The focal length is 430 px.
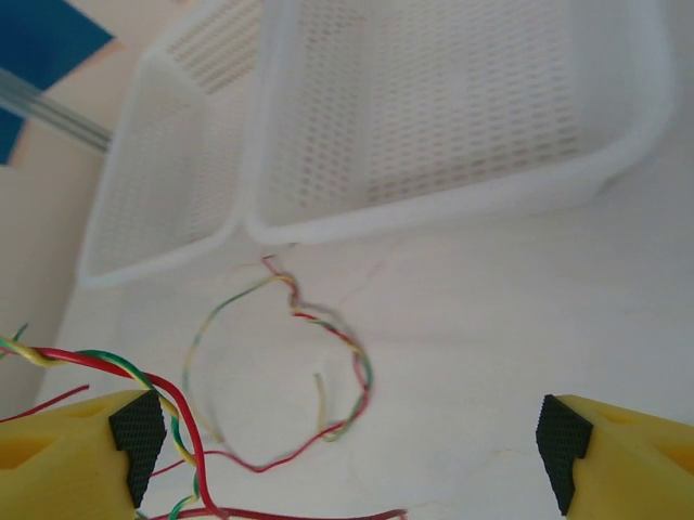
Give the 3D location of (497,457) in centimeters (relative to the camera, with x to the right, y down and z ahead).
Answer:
(9.5, 12.3, 26.3)

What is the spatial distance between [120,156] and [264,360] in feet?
1.041

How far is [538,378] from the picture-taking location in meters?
0.264

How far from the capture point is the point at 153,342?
0.517 meters

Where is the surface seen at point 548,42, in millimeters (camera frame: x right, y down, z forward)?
(159, -170, 330)

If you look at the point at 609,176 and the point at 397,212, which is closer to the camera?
the point at 609,176

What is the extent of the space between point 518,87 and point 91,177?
80.2 centimetres

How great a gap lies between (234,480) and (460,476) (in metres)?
0.209

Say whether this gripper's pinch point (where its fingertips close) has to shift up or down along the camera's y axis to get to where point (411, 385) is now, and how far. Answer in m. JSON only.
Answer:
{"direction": "down", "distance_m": 0.058}

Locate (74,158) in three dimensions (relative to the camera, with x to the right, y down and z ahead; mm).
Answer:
(-516, -193, 804)

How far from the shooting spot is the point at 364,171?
0.396m

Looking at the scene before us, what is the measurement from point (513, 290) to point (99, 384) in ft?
1.759

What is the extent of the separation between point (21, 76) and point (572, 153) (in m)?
0.841

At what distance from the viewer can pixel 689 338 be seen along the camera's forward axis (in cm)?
22.8

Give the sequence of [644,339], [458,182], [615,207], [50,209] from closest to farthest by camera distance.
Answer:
[644,339]
[615,207]
[458,182]
[50,209]

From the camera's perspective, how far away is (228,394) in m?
0.415

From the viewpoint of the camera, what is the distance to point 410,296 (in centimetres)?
33.5

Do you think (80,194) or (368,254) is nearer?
(368,254)

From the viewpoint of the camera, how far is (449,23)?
398mm

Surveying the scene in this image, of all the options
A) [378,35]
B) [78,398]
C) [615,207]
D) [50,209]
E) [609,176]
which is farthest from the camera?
[50,209]

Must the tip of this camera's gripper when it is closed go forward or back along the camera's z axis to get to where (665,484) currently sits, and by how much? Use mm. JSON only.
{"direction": "back", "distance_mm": 34}

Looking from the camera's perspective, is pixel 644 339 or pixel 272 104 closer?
pixel 644 339

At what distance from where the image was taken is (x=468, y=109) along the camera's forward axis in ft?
1.156

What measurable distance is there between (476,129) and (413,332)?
0.170 metres

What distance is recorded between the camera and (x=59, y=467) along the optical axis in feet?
0.207

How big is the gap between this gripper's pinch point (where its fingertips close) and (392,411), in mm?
235

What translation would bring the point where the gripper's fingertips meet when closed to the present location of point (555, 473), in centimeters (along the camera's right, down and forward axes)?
(4.3, 1.1, -0.6)
